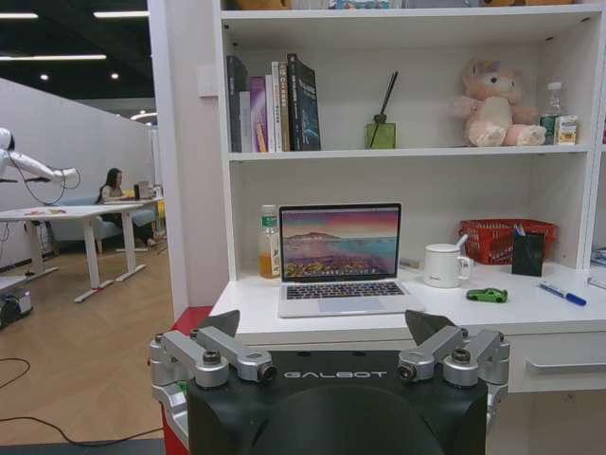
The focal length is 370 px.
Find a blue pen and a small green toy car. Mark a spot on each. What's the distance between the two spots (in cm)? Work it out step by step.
Blue pen: pixel (563, 295), depth ≈ 83.6 cm
Small green toy car: pixel (488, 295), depth ≈ 81.6 cm
Gap across the image ≈ 18.2 cm
Depth gap = 83.6 − 81.6 = 2.0 cm
Straight-line distance = √(gap across the image² + depth gap²) = √(18.2² + 2.0²) = 18.3 cm
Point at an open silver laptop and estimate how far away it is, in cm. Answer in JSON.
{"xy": [340, 257], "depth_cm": 94.5}
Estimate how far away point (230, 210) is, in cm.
99.4
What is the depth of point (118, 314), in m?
2.882
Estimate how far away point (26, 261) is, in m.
4.372
